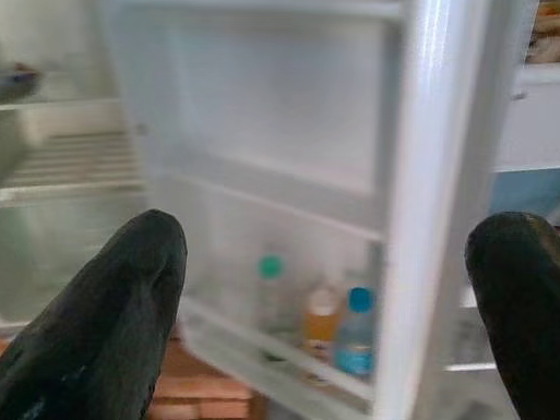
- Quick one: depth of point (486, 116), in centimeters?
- 31.9cm.
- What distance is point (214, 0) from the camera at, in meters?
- 0.361m.
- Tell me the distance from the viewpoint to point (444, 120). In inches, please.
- 11.9in.
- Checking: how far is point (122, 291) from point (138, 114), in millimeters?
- 457mm.
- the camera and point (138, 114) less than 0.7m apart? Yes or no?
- Yes.
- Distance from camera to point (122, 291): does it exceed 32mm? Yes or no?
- Yes.
